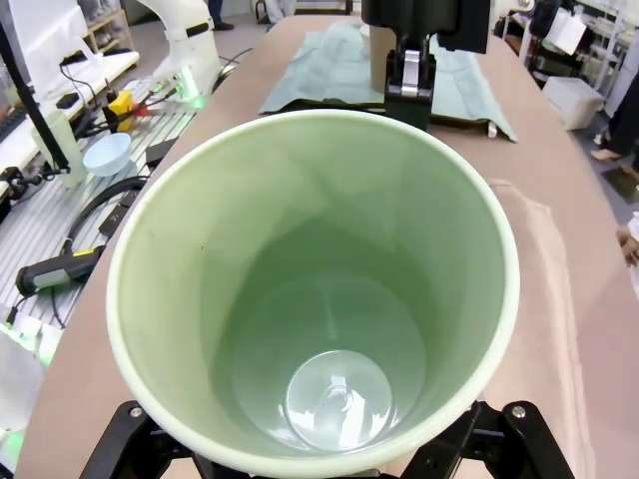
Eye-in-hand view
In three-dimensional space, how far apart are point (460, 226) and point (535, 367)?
That's roughly 22.2 cm.
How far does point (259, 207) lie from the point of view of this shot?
12.4 cm.
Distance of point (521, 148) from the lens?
I'd say 43.4 cm.
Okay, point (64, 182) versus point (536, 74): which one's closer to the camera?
Point (64, 182), I think.
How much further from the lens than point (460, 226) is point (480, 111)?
by 35.2 cm
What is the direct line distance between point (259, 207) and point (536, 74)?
Around 310.3 cm.
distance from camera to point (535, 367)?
That's 24.5 cm.
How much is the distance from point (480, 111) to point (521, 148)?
That's roughly 7.7 cm.
